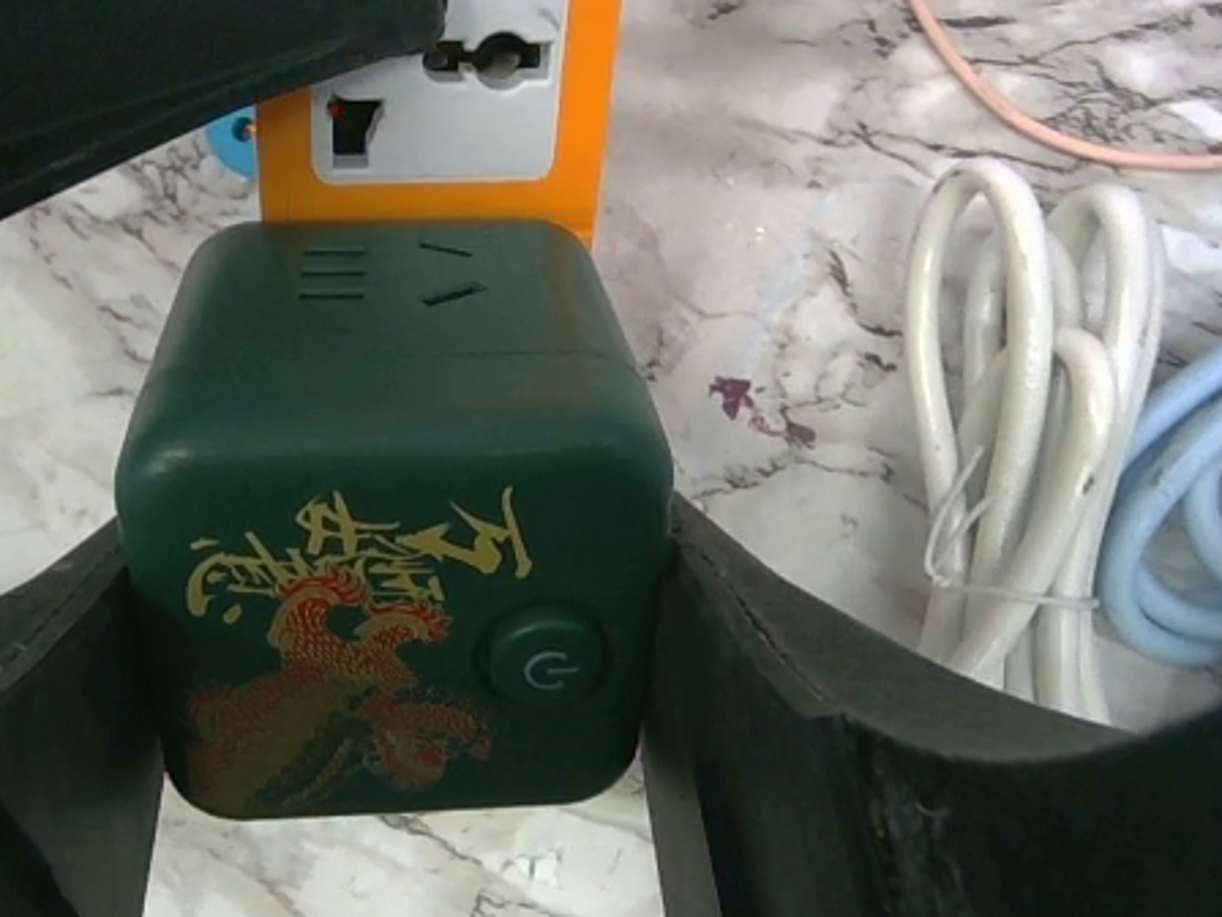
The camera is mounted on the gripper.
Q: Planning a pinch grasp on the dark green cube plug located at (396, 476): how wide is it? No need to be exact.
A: A gripper closing on the dark green cube plug located at (396, 476) needs an opening of about 5 centimetres.
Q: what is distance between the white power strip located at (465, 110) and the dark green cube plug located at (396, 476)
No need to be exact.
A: Going straight from the white power strip located at (465, 110) to the dark green cube plug located at (396, 476) covers 6 centimetres.
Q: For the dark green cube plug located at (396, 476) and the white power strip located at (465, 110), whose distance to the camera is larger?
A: Between the dark green cube plug located at (396, 476) and the white power strip located at (465, 110), the object deeper in the scene is the white power strip.
